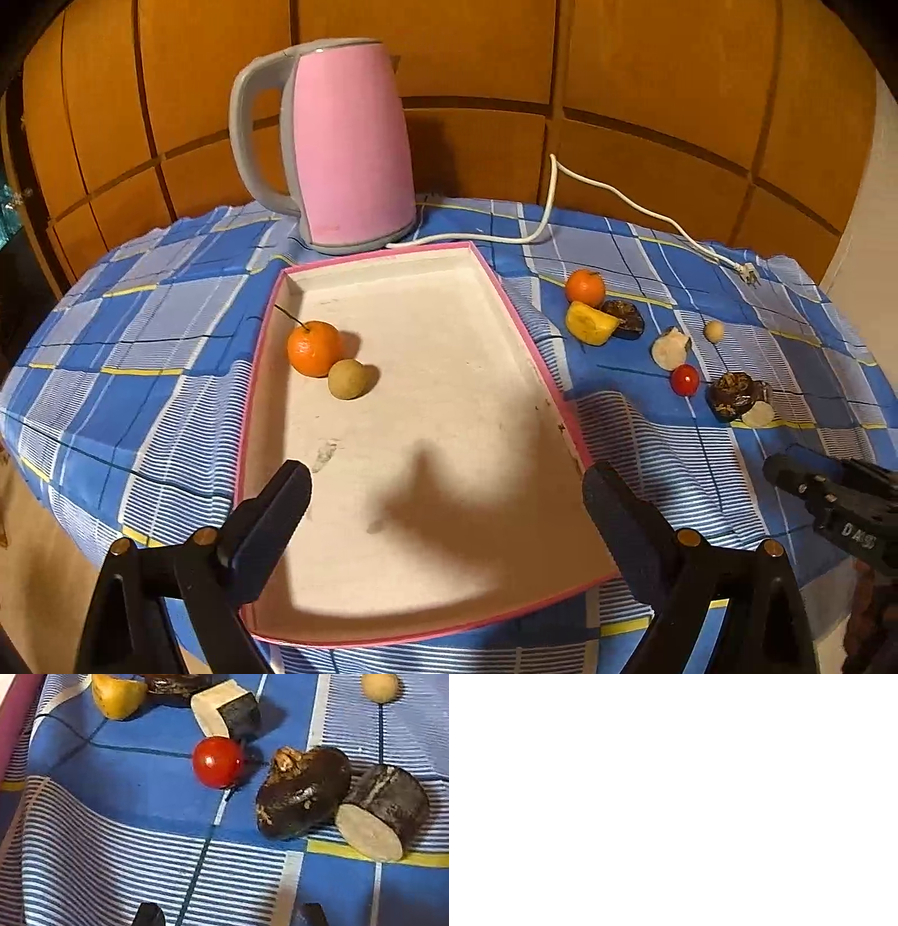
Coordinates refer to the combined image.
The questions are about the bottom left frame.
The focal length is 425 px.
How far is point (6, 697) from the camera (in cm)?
25.2
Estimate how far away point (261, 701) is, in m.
0.258
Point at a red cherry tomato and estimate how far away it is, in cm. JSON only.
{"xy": [218, 762], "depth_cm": 20.6}
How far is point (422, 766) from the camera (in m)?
0.207
